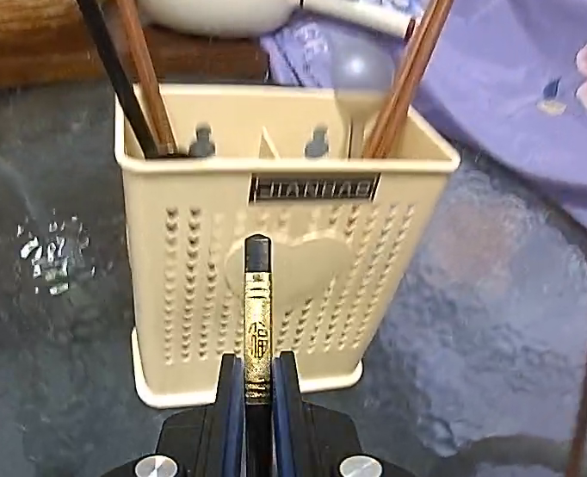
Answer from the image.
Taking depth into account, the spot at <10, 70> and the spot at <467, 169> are 0.60 meters apart.
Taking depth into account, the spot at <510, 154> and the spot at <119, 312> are 0.60 meters apart.
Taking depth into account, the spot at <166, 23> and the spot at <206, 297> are 0.66 meters apart.
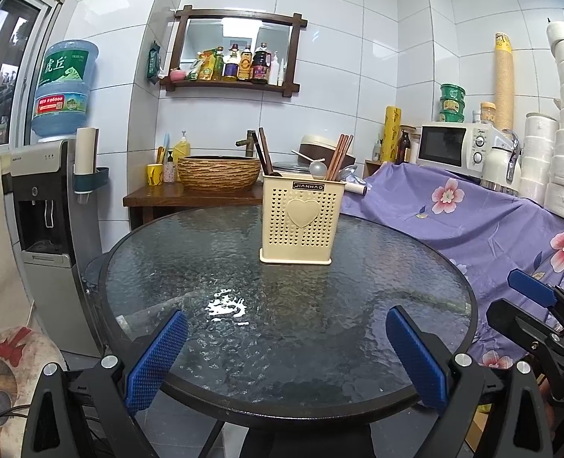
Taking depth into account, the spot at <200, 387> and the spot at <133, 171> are 1.06 meters apart.
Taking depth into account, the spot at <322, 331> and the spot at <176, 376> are 0.18 meters apart.
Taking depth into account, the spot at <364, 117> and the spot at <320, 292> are 1.41 meters apart.
